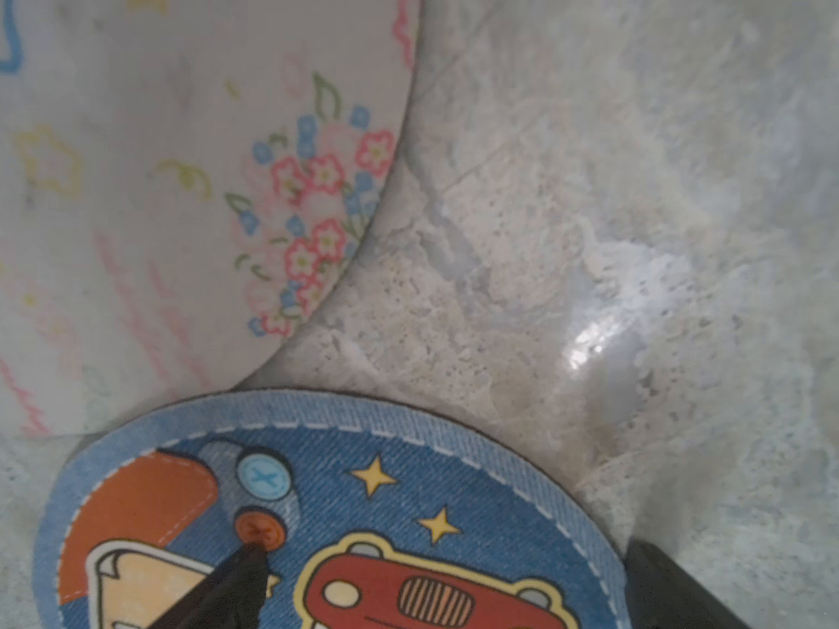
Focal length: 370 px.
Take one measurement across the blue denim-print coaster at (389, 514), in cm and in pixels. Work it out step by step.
Physical size ≈ 14.1 cm
Edge pixels: (41, 524), (593, 524)
Size in pixels = 593 − 41 = 552 px
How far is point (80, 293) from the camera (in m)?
0.076
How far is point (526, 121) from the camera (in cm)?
6.3
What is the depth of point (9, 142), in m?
0.067
